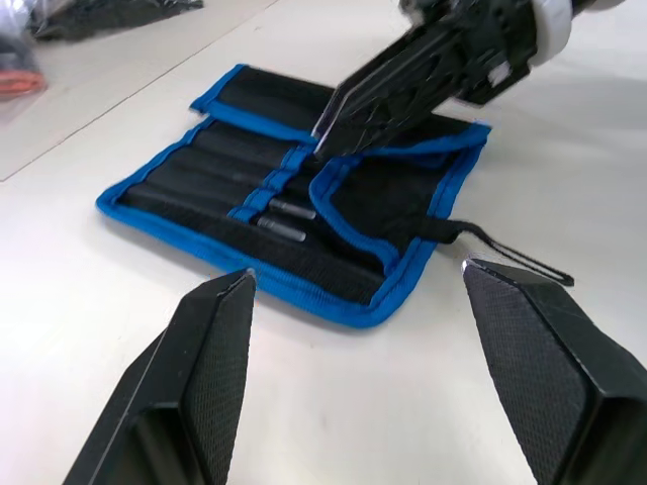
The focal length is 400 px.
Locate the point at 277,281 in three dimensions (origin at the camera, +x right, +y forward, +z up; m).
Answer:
(-0.020, 0.169, -0.017)

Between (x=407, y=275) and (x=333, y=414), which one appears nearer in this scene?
(x=333, y=414)

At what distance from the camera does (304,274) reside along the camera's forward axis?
17.0 cm

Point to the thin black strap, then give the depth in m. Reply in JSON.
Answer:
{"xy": [500, 249], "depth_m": 0.180}

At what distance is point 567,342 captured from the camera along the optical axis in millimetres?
64

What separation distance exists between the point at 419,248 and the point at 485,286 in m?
0.085

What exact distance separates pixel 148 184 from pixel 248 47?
18.8 centimetres

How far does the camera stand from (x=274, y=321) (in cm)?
16.1

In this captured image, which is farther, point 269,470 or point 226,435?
point 269,470

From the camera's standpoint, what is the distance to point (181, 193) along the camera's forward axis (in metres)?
0.211

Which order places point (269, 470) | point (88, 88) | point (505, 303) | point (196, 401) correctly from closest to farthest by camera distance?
1. point (196, 401)
2. point (505, 303)
3. point (269, 470)
4. point (88, 88)

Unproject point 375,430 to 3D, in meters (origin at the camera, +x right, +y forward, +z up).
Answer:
(0.017, 0.132, -0.063)

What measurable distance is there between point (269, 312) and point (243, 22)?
0.334 metres

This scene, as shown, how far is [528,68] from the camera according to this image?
178 millimetres

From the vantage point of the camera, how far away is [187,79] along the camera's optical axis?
31.0 centimetres

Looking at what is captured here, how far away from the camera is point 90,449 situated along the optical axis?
5.5cm

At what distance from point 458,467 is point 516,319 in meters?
0.069

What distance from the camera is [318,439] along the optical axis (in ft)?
0.432
